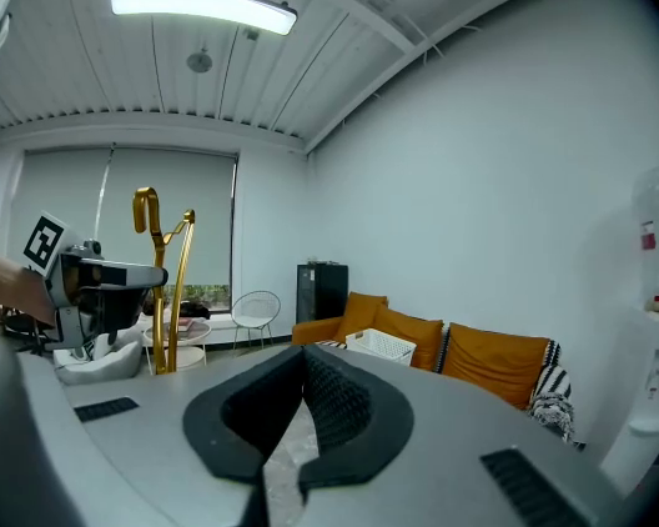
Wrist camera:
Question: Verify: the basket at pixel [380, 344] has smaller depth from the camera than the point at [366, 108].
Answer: yes

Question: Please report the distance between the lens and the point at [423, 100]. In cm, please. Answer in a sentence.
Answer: The z-distance from the camera to the point at [423, 100] is 113.7cm.

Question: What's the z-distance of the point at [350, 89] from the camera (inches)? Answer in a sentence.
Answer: The point at [350, 89] appears at a camera distance of 59.5in.

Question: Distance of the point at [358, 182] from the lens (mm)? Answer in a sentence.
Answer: Relative to the camera, the point at [358, 182] sits at a depth of 1814mm.

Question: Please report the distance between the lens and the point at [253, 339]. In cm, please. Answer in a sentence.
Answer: The depth of the point at [253, 339] is 213.9cm.

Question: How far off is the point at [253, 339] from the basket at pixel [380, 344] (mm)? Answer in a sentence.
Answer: The distance from the basket at pixel [380, 344] to the point at [253, 339] is 1612mm.

